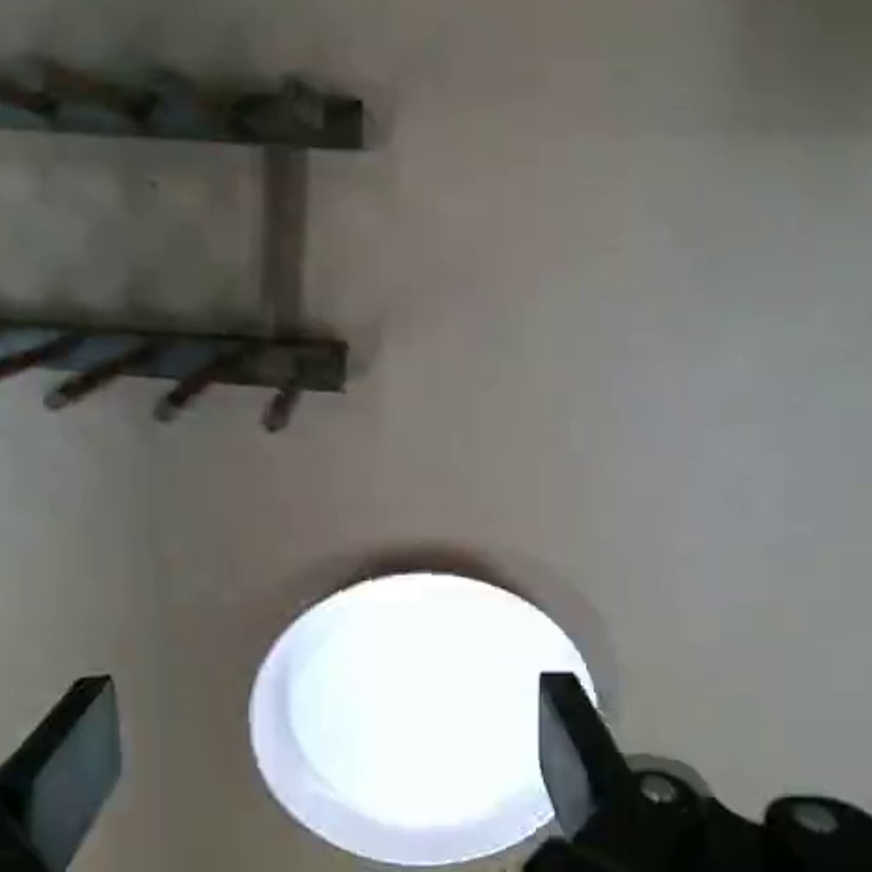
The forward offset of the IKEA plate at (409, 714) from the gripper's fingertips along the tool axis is 23 centimeters.
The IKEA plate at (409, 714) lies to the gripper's right.
